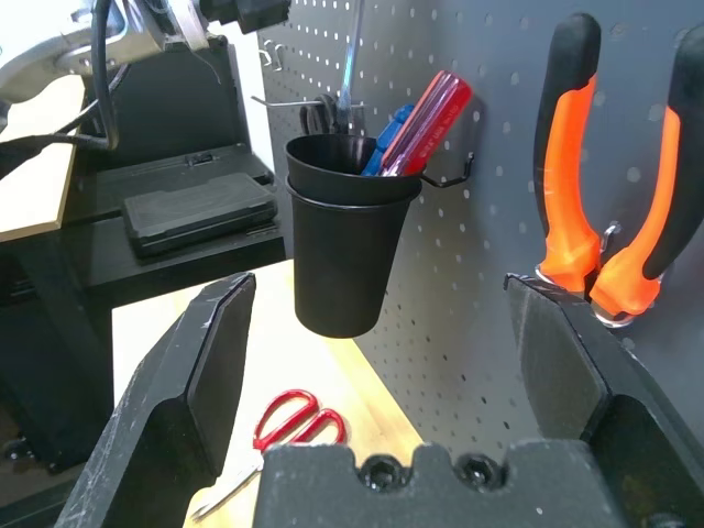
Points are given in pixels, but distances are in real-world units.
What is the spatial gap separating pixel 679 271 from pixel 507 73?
0.408 feet

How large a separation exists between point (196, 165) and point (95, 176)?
310 millimetres

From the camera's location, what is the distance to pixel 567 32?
13.0cm

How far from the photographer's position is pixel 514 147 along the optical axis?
233mm

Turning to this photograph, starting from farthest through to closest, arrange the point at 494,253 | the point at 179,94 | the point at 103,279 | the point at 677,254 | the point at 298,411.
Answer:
the point at 179,94 → the point at 103,279 → the point at 298,411 → the point at 494,253 → the point at 677,254

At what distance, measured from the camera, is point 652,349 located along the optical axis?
189 millimetres

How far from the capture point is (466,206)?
282 mm

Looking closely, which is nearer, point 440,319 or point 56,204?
point 440,319

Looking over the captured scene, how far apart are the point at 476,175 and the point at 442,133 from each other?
37 millimetres

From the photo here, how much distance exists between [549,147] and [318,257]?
14.6 cm

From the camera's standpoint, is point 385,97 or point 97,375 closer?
point 385,97

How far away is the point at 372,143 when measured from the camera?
28.9cm

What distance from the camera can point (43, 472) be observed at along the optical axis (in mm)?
1040

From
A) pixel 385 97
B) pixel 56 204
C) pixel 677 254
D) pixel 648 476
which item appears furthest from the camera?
pixel 56 204

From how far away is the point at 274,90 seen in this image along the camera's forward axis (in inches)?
24.02

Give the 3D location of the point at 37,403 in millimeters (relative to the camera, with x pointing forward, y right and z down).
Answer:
(914, -657, 298)

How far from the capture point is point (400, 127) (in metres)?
0.267

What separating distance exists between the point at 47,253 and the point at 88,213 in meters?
0.523

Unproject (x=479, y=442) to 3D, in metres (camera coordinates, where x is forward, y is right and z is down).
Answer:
(0.342, 0.104, 0.142)

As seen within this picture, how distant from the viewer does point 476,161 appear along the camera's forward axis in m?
0.262

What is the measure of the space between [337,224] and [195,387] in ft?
0.560

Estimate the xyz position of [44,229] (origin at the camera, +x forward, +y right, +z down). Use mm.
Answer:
(619, -435, -48)

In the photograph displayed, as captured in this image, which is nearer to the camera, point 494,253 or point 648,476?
point 648,476
